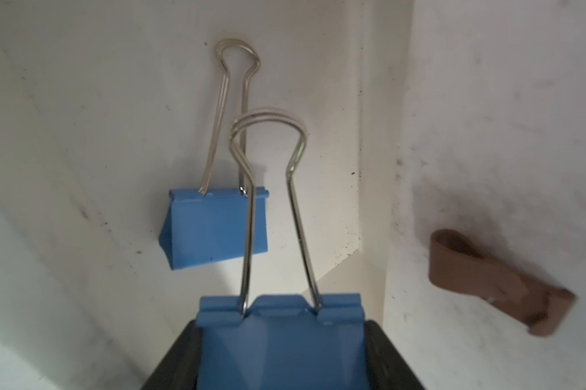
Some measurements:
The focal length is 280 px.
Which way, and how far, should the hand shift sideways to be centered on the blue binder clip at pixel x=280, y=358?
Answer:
Left 0.2 centimetres.
